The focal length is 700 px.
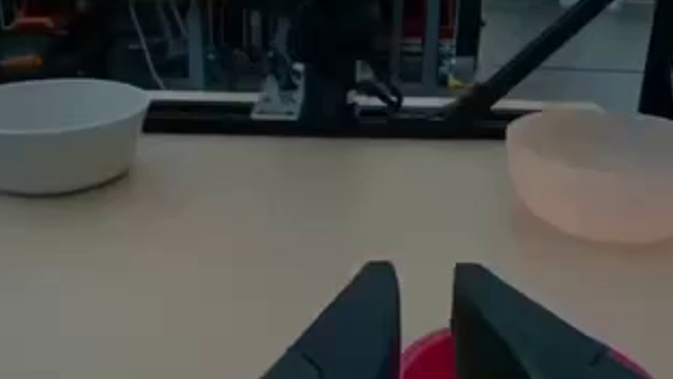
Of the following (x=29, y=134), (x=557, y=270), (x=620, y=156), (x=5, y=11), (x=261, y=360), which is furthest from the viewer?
(x=5, y=11)

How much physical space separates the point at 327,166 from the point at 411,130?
5.05 inches

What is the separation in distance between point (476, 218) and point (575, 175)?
0.326ft

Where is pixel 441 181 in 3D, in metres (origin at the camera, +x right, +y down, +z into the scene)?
(0.098, -0.007, 0.637)

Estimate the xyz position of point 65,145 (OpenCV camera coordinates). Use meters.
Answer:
(-0.211, -0.035, 0.555)

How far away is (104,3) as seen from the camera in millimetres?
2881

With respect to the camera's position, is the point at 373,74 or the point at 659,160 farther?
the point at 373,74

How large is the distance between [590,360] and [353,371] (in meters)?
0.025

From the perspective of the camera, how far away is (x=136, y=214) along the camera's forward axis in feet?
1.853

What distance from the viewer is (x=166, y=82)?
310.8cm

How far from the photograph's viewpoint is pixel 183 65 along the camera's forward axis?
315.0 centimetres

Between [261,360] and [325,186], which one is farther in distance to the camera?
[325,186]

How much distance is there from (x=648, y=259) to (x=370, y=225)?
0.210 meters

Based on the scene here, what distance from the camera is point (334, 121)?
75.0cm

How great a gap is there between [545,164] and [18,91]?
47.5 centimetres

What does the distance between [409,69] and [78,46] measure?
141.2 cm

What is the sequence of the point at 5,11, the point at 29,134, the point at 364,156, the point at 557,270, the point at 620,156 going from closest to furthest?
the point at 557,270 → the point at 29,134 → the point at 620,156 → the point at 364,156 → the point at 5,11

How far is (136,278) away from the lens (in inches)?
18.57

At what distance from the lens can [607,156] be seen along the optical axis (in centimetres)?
60.7

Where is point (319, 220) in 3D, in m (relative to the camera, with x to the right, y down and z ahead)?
(-0.013, 0.025, 0.561)

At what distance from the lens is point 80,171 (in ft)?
1.878

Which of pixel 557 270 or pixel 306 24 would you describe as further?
pixel 306 24

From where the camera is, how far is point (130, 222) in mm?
552
